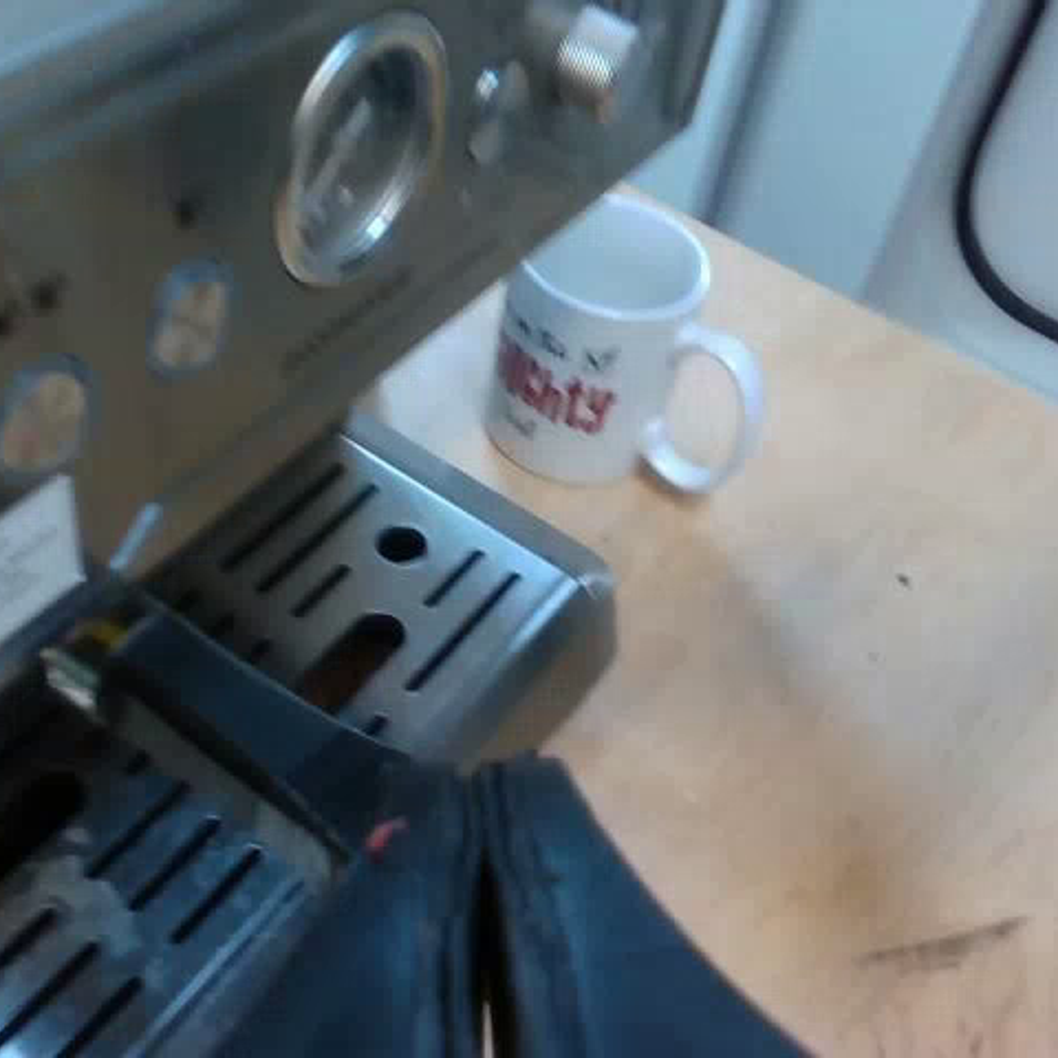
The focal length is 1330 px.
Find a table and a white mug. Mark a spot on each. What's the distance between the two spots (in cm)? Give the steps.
Table: pixel (869, 662), depth ≈ 53.8 cm
White mug: pixel (605, 342), depth ≈ 52.3 cm
Gap in the image plane ≈ 16.6 cm
Depth gap = 53.8 − 52.3 = 1.5 cm
Distance = √(gap in the image plane² + depth gap²) = √(16.6² + 1.5²) = 16.7 cm
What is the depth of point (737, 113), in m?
1.348
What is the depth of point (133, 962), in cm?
36.3
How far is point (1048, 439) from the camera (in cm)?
64.5
